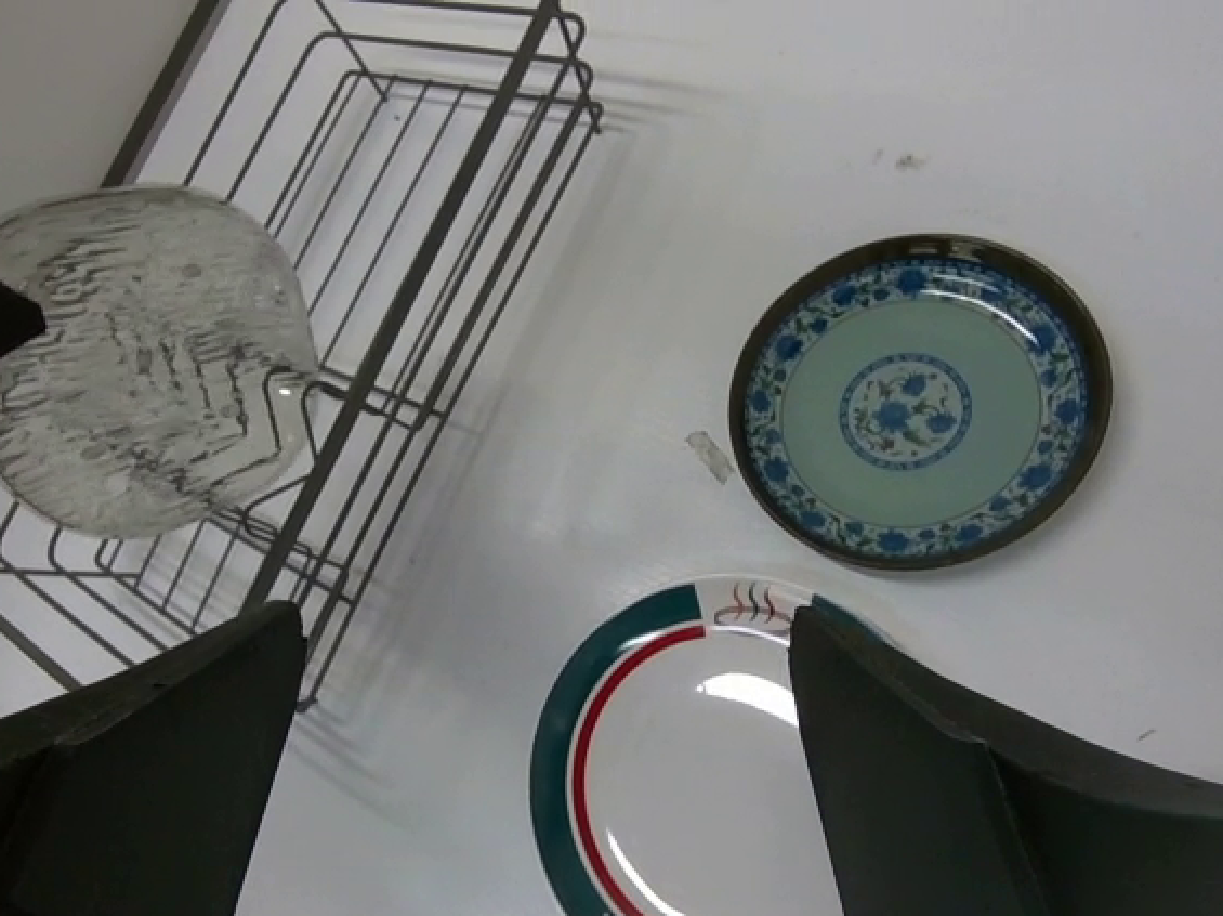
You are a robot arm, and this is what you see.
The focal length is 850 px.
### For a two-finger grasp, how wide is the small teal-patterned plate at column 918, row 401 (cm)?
14.9 centimeters

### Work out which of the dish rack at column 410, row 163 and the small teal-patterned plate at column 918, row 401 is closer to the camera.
the small teal-patterned plate

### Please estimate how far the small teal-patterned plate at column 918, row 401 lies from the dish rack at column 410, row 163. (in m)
0.354 meters

